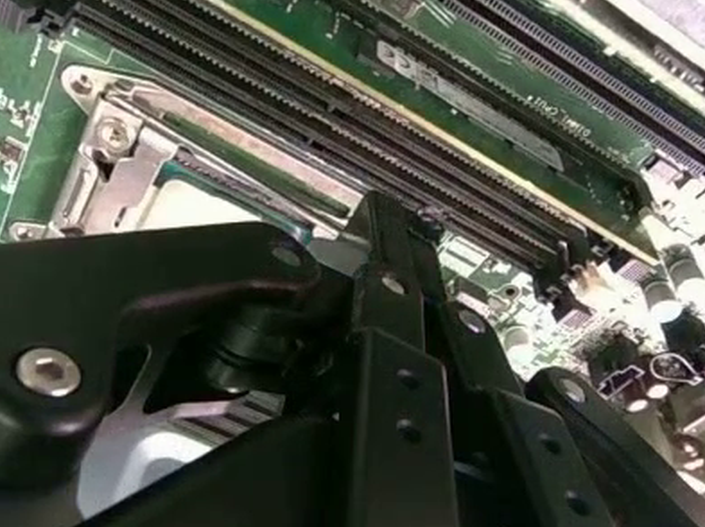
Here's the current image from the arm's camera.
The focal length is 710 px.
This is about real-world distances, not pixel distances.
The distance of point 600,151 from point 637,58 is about 9.3 cm.
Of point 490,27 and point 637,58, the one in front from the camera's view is point 637,58.
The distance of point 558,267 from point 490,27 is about 6.7 cm.
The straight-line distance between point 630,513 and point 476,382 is 2.8 cm.
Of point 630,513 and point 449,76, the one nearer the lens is point 630,513.
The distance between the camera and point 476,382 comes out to 10.7 cm.
